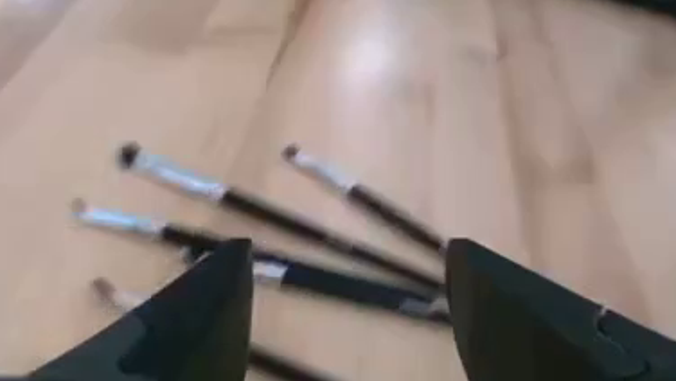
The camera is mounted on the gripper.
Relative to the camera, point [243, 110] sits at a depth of 11 inches.
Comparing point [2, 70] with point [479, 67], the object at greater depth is point [479, 67].
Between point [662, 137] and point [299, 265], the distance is 10 inches.
